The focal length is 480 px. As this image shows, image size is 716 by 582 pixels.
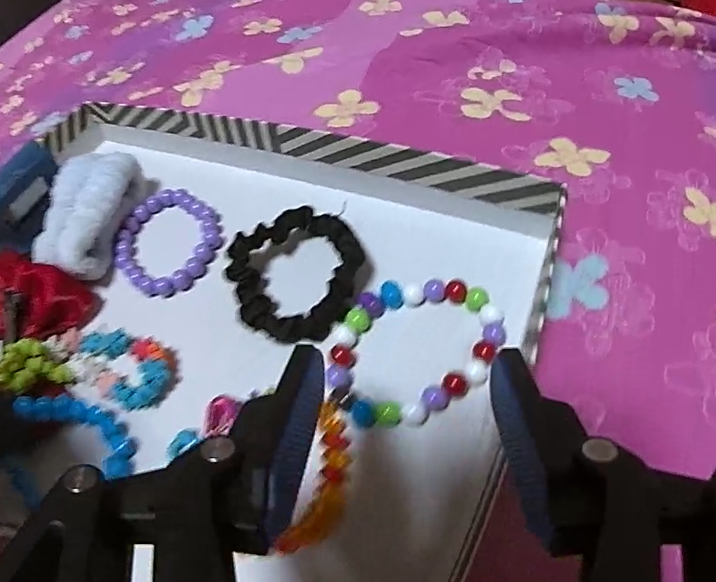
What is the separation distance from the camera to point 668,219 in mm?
209

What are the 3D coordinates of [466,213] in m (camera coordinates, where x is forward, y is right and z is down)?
(0.219, 0.051, -0.036)

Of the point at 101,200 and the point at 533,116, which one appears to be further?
the point at 533,116

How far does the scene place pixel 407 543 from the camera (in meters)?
0.145

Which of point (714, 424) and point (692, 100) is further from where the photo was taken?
point (692, 100)

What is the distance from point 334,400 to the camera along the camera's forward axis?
0.176 m

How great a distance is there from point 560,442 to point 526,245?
0.468 feet

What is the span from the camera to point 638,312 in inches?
7.19

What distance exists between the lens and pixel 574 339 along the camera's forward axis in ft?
0.596

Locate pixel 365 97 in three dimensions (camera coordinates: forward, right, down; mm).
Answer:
(303, 4, -131)

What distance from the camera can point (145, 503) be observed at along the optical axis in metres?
0.072

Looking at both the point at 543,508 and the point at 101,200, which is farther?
the point at 101,200

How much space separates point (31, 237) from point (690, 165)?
42.0cm

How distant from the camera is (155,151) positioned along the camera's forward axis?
0.960 feet

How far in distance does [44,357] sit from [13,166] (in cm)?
14.3

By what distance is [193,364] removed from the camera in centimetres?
19.7

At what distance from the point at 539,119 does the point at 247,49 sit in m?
0.269

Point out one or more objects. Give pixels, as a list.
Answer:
- multicolour bead bracelet (423, 350)
